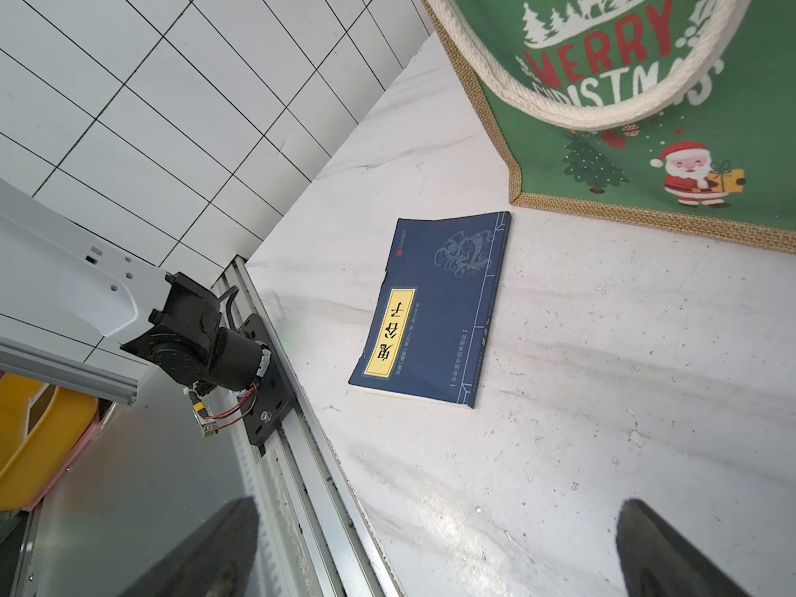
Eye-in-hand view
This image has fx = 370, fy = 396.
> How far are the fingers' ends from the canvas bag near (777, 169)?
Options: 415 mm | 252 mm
252 mm
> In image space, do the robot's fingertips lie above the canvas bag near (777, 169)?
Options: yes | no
no
